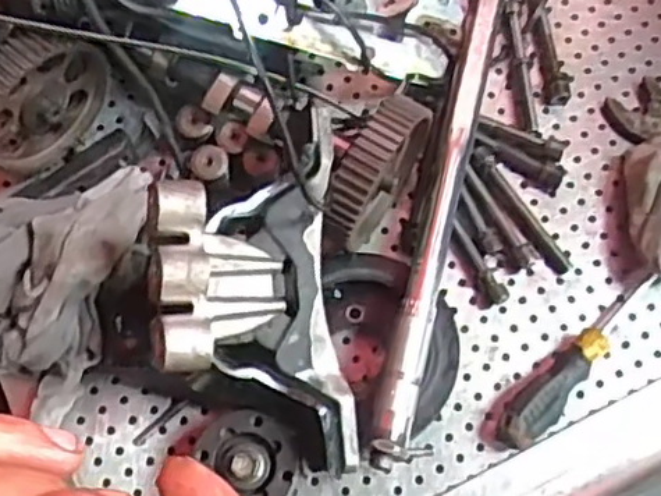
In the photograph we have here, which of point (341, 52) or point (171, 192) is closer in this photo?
point (171, 192)

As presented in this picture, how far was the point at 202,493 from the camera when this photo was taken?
9.01 inches

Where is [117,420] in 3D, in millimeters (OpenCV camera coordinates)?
(-154, 125, 600)

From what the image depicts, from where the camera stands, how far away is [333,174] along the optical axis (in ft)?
1.797

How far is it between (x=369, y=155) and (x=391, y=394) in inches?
6.20

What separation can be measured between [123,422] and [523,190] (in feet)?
1.156

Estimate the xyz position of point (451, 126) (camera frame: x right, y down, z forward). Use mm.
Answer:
(92, -92, 631)

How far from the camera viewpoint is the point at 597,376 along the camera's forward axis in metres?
0.607

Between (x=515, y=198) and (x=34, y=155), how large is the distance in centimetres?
37.2

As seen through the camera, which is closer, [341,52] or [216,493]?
[216,493]

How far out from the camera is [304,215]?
1.773 ft

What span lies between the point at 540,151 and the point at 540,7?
130 mm

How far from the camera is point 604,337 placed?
1.993ft

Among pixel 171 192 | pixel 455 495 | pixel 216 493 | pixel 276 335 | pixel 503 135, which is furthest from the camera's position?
pixel 503 135

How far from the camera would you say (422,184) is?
2.126 ft

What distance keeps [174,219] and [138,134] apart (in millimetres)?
226

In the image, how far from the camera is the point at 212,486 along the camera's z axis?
0.757 ft

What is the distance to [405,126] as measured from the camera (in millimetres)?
552

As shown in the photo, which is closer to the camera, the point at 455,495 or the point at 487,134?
the point at 455,495

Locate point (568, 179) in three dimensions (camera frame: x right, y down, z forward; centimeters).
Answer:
(18.9, -5.5, 66.1)

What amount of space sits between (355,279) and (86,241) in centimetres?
19.4

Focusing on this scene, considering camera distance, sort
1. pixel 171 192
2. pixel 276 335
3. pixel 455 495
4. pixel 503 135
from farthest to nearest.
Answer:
1. pixel 503 135
2. pixel 455 495
3. pixel 276 335
4. pixel 171 192

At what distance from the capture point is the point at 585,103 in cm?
67.9
